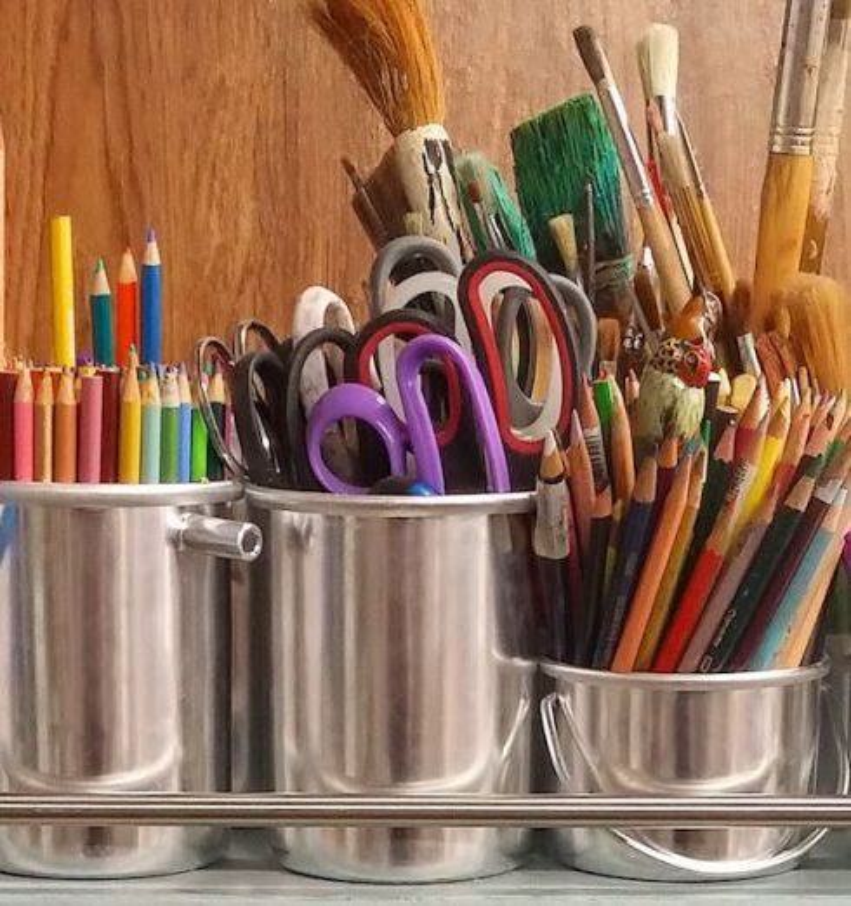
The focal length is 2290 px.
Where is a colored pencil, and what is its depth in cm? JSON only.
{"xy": [707, 563], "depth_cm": 75.2}
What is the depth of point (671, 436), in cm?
75.4
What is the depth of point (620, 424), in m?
0.760
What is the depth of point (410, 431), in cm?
76.0
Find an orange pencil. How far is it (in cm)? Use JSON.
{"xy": [653, 570], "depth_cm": 75.2}
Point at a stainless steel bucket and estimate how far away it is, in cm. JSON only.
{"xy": [396, 669], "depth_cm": 76.0}
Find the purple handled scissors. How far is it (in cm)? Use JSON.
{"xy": [414, 420], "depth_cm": 75.8}
